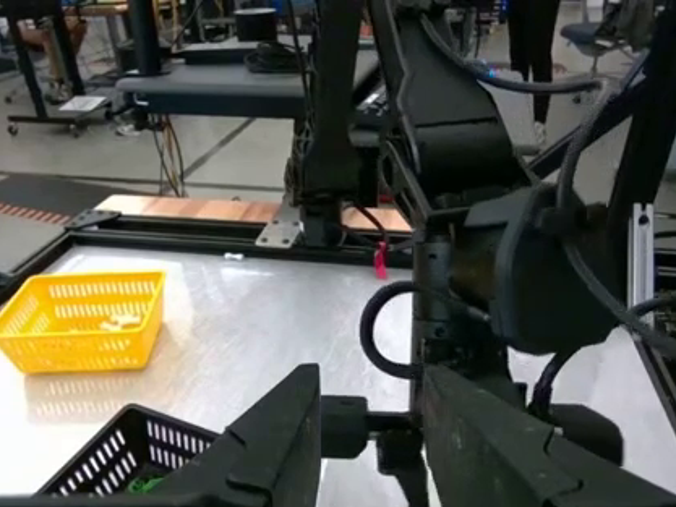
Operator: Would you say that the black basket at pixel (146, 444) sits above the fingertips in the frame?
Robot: no
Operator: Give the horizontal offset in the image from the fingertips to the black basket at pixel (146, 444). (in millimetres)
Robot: 153 millimetres to the left
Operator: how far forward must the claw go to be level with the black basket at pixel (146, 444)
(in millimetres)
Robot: 253 millimetres
